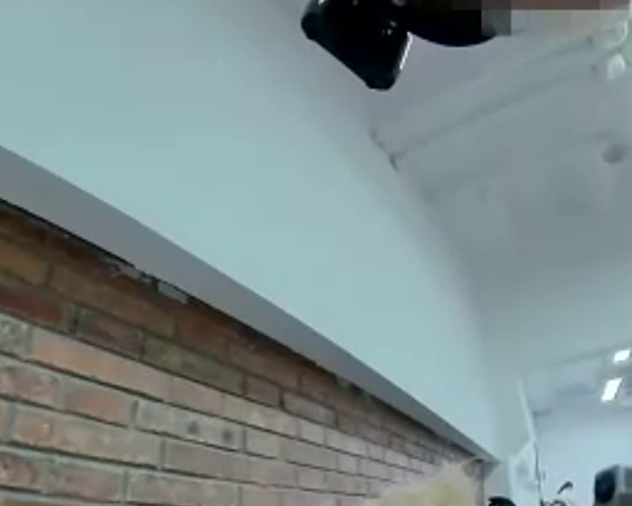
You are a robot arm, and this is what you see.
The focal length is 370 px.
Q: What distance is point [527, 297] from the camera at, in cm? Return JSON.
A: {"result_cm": 316.0}
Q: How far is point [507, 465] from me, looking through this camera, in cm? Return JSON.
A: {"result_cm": 234.7}
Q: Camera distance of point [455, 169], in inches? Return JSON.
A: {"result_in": 109.5}
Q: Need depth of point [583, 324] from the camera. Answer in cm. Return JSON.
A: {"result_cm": 278.7}
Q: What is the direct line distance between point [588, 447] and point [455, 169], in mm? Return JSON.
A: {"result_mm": 3816}
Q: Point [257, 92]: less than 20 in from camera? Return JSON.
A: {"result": false}
